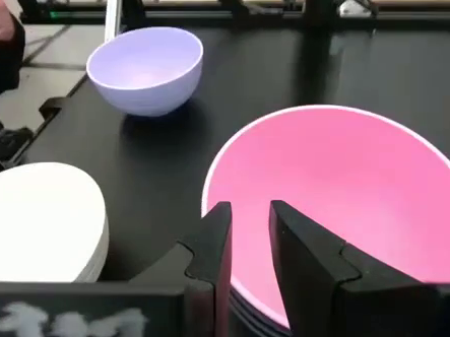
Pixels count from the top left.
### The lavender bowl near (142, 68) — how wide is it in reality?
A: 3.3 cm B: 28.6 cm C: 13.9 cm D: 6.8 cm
C

